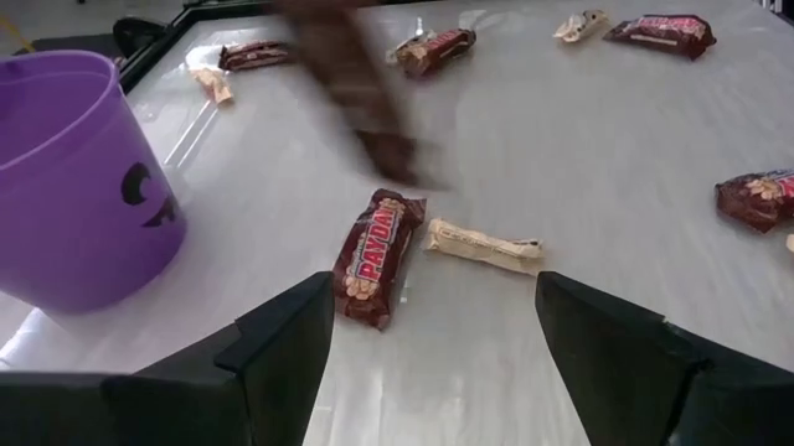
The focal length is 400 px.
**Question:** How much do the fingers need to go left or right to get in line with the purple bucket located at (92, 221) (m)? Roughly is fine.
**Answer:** Left 0.18 metres.

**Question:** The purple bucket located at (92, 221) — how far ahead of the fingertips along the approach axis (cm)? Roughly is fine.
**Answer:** 11 centimetres.

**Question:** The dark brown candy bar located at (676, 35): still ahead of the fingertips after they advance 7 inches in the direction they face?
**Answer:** Yep.

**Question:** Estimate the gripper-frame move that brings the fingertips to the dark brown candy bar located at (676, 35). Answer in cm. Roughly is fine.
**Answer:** Right 25 centimetres / up 10 centimetres / forward 32 centimetres.

